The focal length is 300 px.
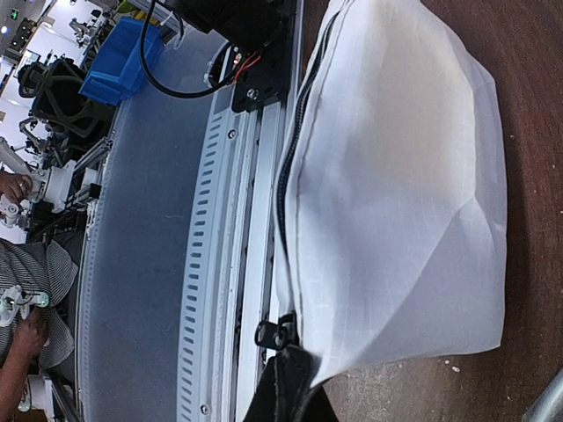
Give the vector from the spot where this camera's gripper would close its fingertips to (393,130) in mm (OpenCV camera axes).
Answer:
(36, -82, 5)

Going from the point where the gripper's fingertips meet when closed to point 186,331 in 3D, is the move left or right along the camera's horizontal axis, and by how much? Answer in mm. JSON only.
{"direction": "left", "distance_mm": 104}

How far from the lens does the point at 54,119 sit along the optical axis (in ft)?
5.904

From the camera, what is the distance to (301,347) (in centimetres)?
6.9

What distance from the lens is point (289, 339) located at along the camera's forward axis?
0.071 meters

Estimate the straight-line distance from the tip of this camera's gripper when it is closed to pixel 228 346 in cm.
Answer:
17.1

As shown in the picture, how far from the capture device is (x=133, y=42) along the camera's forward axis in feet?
1.893

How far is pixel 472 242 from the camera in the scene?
98 mm

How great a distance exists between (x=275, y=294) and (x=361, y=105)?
0.171 m

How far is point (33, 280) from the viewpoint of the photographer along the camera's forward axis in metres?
0.678

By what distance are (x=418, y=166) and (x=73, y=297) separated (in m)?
0.908

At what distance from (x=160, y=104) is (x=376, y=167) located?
0.472m

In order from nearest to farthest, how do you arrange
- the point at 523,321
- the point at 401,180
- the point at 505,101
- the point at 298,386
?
1. the point at 298,386
2. the point at 401,180
3. the point at 523,321
4. the point at 505,101

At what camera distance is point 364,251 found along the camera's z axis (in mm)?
78

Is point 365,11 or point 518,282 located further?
point 518,282

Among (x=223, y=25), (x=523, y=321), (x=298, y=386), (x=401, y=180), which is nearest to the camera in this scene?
(x=298, y=386)

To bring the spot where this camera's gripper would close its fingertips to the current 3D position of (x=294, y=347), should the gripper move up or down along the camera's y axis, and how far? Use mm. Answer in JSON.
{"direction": "up", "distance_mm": 20}

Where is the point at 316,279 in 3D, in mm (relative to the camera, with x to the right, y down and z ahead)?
(7, 17, 72)

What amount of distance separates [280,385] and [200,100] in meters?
0.378

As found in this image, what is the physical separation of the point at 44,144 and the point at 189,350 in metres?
2.810

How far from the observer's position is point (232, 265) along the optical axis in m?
0.260

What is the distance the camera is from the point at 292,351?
68 millimetres

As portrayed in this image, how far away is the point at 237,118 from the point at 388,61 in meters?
0.230

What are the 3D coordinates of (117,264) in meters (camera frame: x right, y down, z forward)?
(-0.266, 0.087, 0.416)

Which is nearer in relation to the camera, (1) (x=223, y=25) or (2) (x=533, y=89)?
(2) (x=533, y=89)

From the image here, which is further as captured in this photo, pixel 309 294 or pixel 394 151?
pixel 394 151

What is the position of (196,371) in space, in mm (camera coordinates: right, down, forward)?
(-87, 159, 255)
